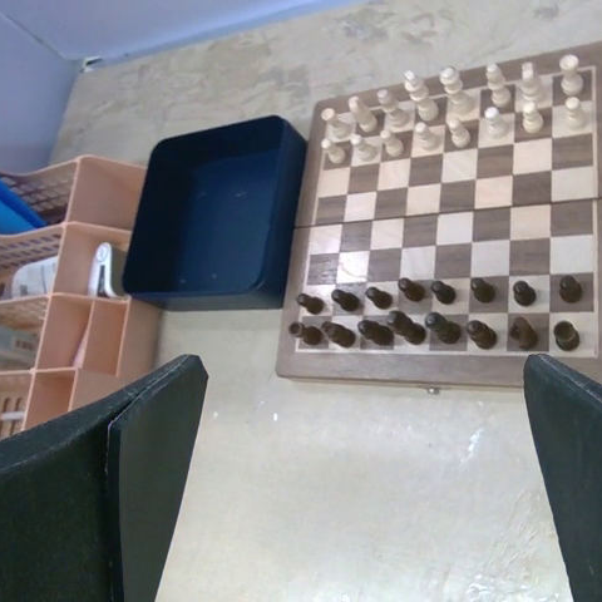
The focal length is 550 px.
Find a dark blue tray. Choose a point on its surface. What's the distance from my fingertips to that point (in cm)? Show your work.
Where the fingertips would meet: pixel (362, 365), depth: about 15.0 cm
Dark blue tray: pixel (220, 195), depth: about 61.9 cm
Forward = object depth - fingertip depth = 61.9 - 15.0 = 46.9 cm
Right of the fingertips: about -16.8 cm
Down from the fingertips: about -14.6 cm
Total distance = sqrt(forward^2 + right^2 + down^2) = sqrt(46.9^2 + (-16.8)^2 + (-14.6)^2) = 51.9 cm
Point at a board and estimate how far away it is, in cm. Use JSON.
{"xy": [497, 210], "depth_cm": 44.3}
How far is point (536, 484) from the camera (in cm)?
39.7
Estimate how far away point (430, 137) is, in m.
0.473
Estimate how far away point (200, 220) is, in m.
0.622
